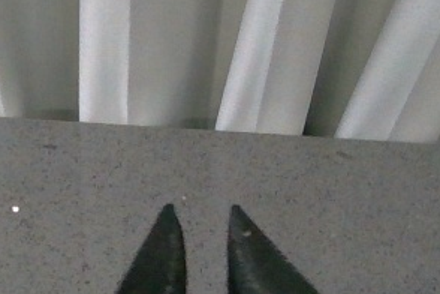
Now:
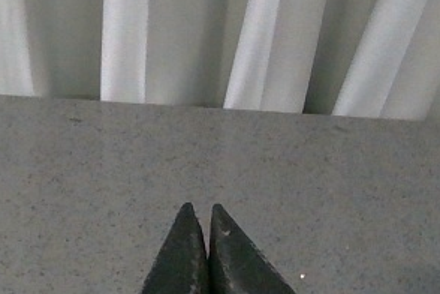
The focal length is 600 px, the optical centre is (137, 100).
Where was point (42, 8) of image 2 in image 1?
[11, 21]
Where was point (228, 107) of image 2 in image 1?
[220, 129]
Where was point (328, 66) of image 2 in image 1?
[331, 84]
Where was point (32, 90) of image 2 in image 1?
[2, 110]
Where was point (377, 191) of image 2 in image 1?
[386, 234]
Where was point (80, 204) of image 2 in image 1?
[50, 255]
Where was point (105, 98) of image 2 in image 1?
[84, 118]
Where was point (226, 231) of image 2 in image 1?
on the gripper
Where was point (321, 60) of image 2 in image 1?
[323, 77]
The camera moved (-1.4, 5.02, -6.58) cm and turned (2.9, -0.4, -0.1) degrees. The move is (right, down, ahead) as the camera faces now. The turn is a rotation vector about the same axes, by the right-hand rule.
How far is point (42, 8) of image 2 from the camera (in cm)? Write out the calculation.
Same point in image 1: (11, 21)
Lens distortion: small
With the camera's turn undone = (11, 21) rotated by (-2.9, 0.4, 0.1) degrees = (16, 52)
Shift in y = 52 - 8 = 44 px
Pixels from centre = 52 - 100 = -48 px
Depth = (focal length * move down - pixels from centre * move ahead) / shift = (600 * 5.02 - (-48) * (-6.58)) / 44 = (3012 - 315.84) / 44 = 2696.16 / 44 = 61.3 cm
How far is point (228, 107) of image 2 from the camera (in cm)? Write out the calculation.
Same point in image 1: (220, 129)
Lens distortion: small
With the camera's turn undone = (220, 129) rotated by (-2.9, 0.4, 0.1) degrees = (225, 160)
Shift in y = 160 - 107 = 53 px
Pixels from centre = 160 - 100 = 60 px
Depth = (focal length * move down - pixels from centre * move ahead) / shift = (600 * 5.02 - 60 * (-6.58)) / 53 = (3012 - (-394.8)) / 53 = 3406.8 / 53 = 64.3 cm
